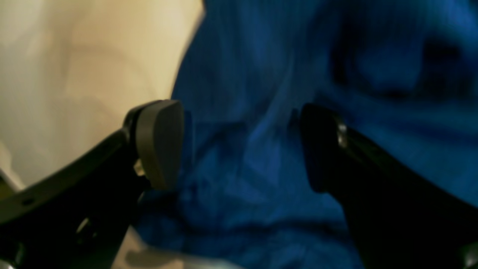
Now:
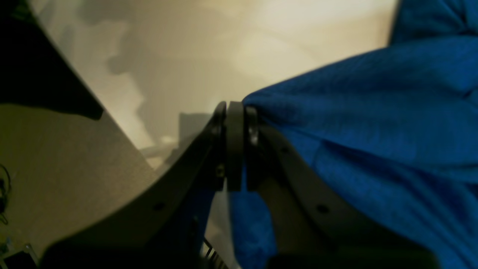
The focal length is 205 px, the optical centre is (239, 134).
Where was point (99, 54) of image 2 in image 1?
out of view
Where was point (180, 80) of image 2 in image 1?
[20, 109]
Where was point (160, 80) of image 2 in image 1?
[6, 116]
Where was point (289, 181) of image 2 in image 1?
on the gripper
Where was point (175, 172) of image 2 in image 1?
on the gripper
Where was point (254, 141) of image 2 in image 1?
on the gripper
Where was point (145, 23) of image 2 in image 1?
out of view
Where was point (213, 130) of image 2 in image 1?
on the gripper
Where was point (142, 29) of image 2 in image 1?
out of view
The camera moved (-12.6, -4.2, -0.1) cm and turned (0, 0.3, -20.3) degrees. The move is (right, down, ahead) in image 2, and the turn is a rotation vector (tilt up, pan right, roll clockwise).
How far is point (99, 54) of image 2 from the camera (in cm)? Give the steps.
In image 1: out of view, so can't triangulate
Depth by eye ≈ 19.5 cm
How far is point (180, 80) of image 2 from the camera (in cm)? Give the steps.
In image 1: (20, 109)
Lens distortion: too large to triangulate
Depth by eye ≈ 18.2 cm
